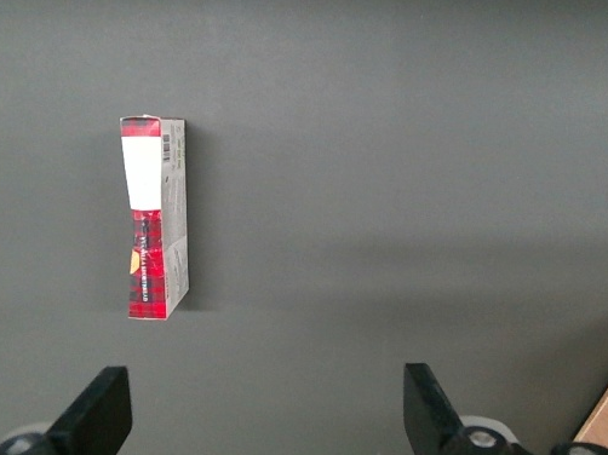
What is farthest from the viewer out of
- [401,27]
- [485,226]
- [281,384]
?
[281,384]

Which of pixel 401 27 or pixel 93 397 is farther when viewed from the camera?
pixel 401 27

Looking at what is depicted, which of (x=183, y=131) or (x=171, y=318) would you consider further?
(x=171, y=318)

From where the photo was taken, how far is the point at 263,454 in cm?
61.9

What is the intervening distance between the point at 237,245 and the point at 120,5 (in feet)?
0.953

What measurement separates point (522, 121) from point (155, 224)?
0.410 m

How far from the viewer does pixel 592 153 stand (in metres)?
0.533

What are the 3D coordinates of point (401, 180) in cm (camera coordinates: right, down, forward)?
(11.2, -5.4, 53.9)

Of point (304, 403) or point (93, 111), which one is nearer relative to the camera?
point (93, 111)

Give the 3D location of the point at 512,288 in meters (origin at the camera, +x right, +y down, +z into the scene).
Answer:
(0.252, 0.074, 0.569)

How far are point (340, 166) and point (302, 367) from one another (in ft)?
0.836

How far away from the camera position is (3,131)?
0.519 m

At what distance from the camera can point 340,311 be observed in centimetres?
57.6

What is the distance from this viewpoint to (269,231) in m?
0.552

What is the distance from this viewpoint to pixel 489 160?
0.534m

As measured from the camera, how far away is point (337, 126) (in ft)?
1.718

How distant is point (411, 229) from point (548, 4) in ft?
0.920

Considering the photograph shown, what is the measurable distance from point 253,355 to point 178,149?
26.8 cm

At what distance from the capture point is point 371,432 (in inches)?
24.21

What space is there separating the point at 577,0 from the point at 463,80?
0.141m

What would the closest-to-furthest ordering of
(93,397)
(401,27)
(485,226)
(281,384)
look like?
(93,397), (401,27), (485,226), (281,384)

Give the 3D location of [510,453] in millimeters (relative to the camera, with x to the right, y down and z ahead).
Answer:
(42, 46, 96)

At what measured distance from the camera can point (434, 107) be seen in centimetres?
51.9
